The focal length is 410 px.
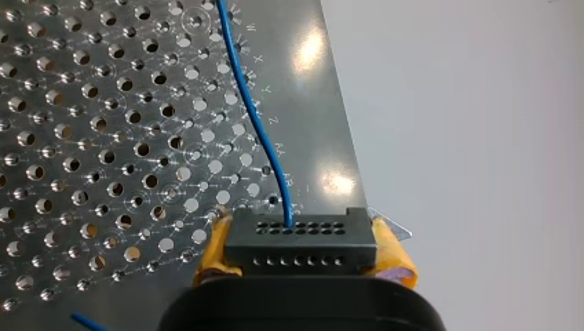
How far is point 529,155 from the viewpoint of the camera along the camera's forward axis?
1.054ft

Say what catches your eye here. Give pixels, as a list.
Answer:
- black connector [300, 240]

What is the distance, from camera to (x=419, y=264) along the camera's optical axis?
30.4 cm

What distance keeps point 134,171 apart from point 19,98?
75 mm

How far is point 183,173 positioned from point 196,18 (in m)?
0.096

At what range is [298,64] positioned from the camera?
27.1 centimetres

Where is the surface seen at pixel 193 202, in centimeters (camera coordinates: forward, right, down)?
(25.7, -6.2, 1.5)

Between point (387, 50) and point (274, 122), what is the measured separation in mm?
101

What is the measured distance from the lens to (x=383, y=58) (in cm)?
29.6

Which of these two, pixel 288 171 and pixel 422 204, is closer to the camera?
pixel 288 171

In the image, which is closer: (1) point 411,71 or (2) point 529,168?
(1) point 411,71

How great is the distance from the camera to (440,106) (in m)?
0.306

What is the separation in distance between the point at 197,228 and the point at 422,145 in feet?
0.556

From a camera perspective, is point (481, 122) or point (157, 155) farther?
point (481, 122)

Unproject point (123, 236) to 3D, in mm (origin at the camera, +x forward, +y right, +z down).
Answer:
(248, -102, 35)

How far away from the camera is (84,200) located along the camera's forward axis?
0.246 m

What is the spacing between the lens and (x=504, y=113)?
1.039 ft

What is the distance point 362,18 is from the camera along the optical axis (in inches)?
11.49
